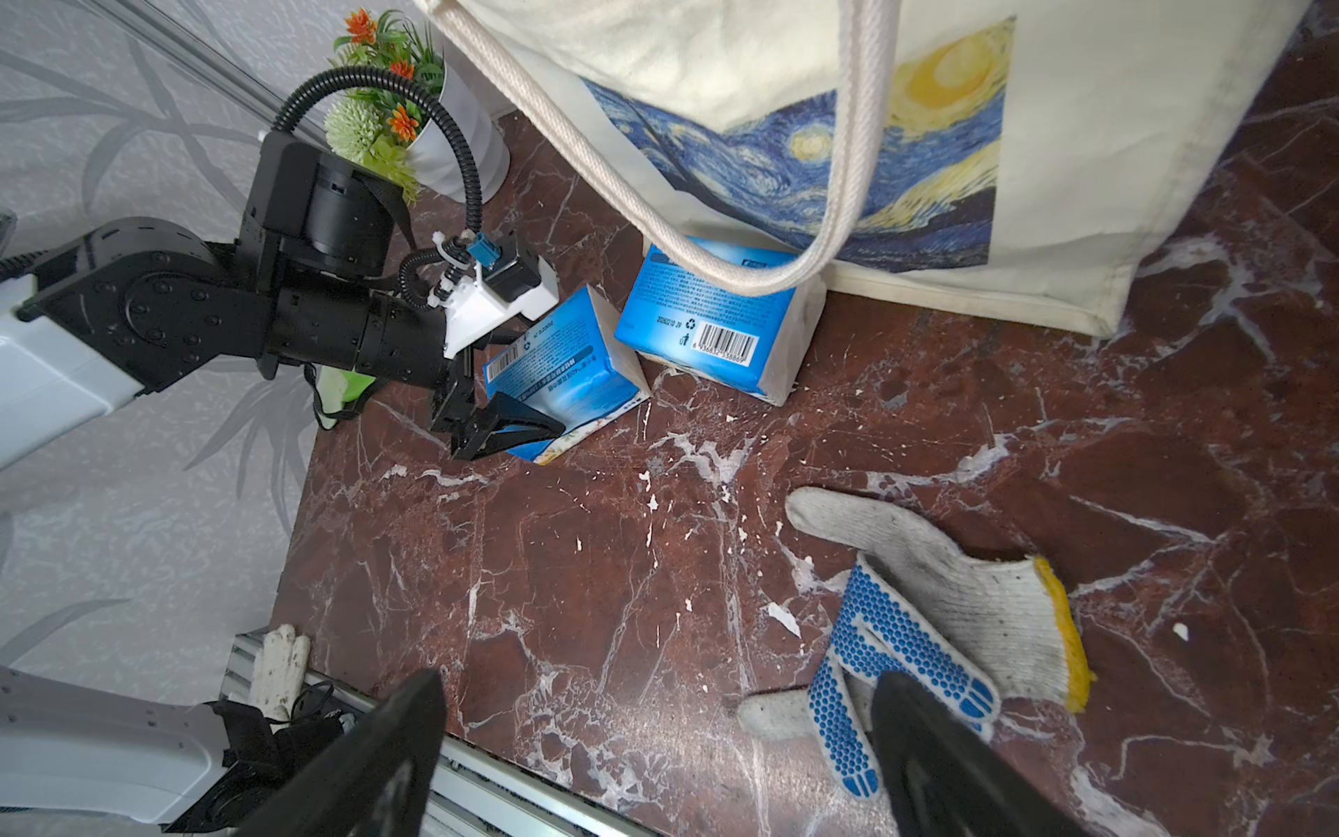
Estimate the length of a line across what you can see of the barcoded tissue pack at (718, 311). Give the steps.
True size ≈ 14.0 cm
Edges: (636, 281), (808, 344)
Size in pixels = √((808 − 636)² + (344 − 281)²) = 183 px
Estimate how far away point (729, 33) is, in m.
0.160
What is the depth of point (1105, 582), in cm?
25.8
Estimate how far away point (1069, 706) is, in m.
0.247
